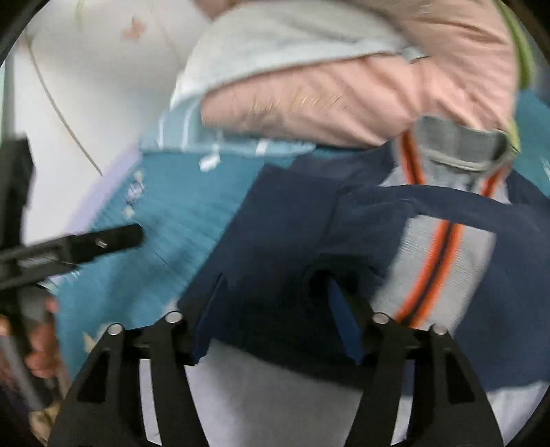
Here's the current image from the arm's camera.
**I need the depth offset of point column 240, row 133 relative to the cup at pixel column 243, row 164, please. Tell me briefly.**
The camera can't see the cup from here.

**Can you tell how much farther the camera is from point column 341, row 182 than from point column 434, row 249? Tell me briefly.**
It's 7 centimeters deeper.

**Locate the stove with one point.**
There isn't a stove in this view.

**sweatshirt visible?**
Yes.

